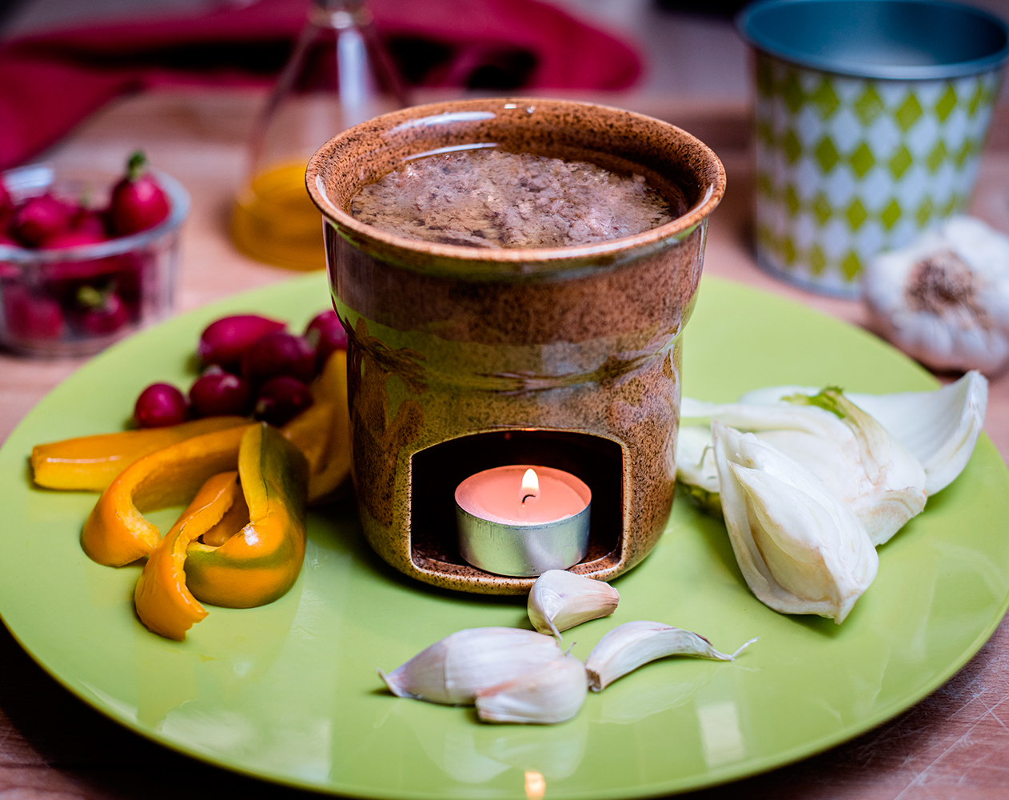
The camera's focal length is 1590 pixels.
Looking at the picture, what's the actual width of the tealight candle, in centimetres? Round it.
4
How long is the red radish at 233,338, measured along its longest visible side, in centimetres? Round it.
3
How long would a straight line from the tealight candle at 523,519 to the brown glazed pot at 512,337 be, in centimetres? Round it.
6
